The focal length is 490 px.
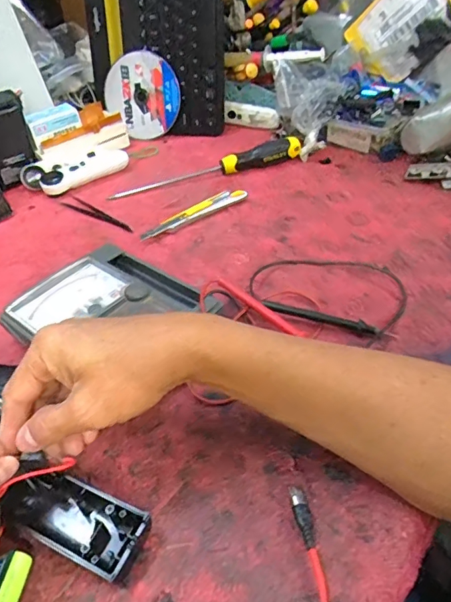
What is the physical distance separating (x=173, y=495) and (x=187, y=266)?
230 millimetres

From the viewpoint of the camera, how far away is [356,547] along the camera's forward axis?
28.5cm

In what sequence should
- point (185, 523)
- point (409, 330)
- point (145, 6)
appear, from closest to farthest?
1. point (185, 523)
2. point (409, 330)
3. point (145, 6)

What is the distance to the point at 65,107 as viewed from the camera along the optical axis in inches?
25.56

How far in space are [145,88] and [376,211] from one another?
1.210 feet

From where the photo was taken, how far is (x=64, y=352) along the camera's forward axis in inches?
10.84

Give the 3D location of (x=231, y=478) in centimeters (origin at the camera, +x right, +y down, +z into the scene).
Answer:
(0.4, 11.8, 32.3)

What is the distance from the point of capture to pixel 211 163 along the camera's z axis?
62.8cm

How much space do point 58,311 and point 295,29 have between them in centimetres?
51.3

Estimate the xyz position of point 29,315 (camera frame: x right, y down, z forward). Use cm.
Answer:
(-16.4, 1.2, 40.9)

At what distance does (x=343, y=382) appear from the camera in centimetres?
27.7

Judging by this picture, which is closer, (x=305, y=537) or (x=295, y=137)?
(x=305, y=537)

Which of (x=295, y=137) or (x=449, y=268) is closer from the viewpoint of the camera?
(x=449, y=268)

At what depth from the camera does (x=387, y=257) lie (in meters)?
0.472

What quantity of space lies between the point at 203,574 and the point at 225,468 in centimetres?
6.7

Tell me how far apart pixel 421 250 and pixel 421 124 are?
0.551ft

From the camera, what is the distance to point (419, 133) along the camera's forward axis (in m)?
0.551

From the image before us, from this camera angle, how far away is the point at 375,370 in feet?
0.924

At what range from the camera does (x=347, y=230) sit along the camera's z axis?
1.688ft

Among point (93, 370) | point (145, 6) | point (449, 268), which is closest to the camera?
point (93, 370)

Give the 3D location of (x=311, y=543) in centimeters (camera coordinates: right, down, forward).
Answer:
(5.0, 14.1, 28.4)

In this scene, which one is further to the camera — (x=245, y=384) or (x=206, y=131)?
(x=206, y=131)

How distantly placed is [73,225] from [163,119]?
0.226 metres
